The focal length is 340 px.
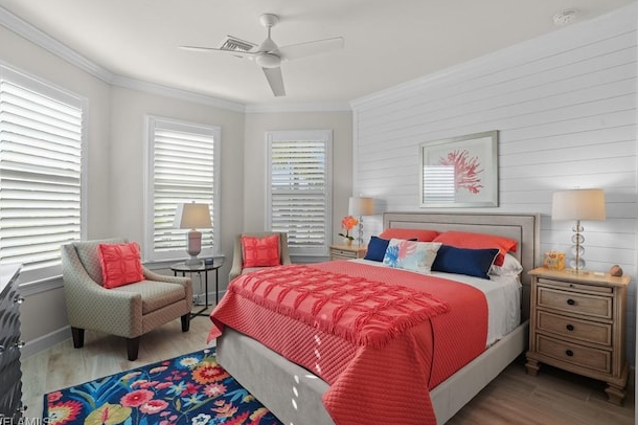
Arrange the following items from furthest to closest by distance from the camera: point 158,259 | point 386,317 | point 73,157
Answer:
point 158,259 > point 73,157 > point 386,317

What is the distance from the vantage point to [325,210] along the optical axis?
16.4 feet

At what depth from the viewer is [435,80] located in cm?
393

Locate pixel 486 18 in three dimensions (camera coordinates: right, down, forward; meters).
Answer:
(1.37, -1.58, 2.77)

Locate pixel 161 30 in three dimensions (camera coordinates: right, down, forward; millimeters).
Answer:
(-1385, -1592, 2935)

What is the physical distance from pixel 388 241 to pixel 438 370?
1815 mm

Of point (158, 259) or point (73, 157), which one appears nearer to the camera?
point (73, 157)

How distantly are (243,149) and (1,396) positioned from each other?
419 centimetres

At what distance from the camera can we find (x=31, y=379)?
254cm

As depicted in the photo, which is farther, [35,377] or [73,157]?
[73,157]

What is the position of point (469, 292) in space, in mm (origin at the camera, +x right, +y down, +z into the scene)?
(1039, 556, 2355)

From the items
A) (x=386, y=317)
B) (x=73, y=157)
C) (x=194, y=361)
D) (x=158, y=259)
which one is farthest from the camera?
(x=158, y=259)

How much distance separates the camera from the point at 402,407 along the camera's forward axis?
5.34 ft

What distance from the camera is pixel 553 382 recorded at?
261 centimetres

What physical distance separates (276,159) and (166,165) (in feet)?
5.03

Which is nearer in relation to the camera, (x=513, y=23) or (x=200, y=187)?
(x=513, y=23)

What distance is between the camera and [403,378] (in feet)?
5.47

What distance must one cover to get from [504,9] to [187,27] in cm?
260

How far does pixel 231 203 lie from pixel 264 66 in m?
2.72

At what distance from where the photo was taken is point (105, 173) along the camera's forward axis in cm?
391

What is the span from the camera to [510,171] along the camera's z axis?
337 centimetres

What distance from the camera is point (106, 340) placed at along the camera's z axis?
3.30 m

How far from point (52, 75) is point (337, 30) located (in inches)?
108
